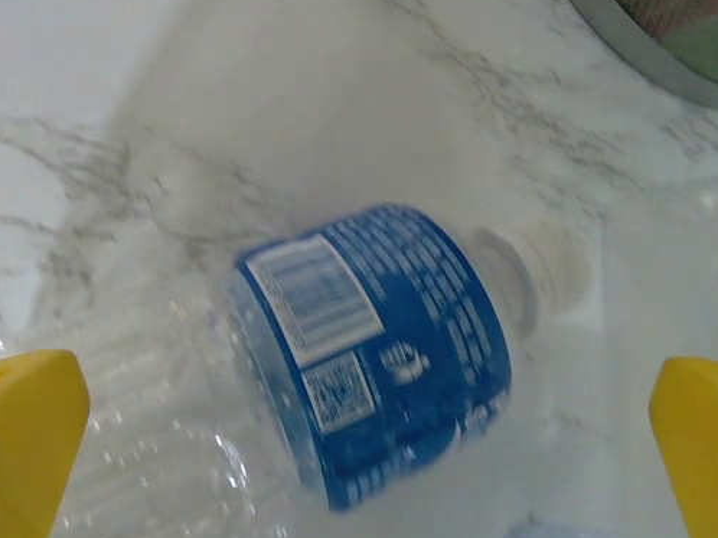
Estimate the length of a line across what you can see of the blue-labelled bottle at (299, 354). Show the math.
Actual size ≈ 5.8 cm
Endpoints: (261, 247), (353, 505)
Apparent size = √((353 − 261)² + (505 − 247)²) = 274 px
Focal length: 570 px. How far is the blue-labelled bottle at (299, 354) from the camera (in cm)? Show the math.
Distance = focal length × actual size / apparent size = 570 × 5.8 / 274 = 12.1 cm
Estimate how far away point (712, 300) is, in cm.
16.5
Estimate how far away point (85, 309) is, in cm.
15.2
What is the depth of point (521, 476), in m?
0.188
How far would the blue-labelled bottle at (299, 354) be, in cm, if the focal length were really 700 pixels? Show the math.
Distance = focal length × actual size / apparent size = 700 × 5.8 / 274 = 14.8 cm
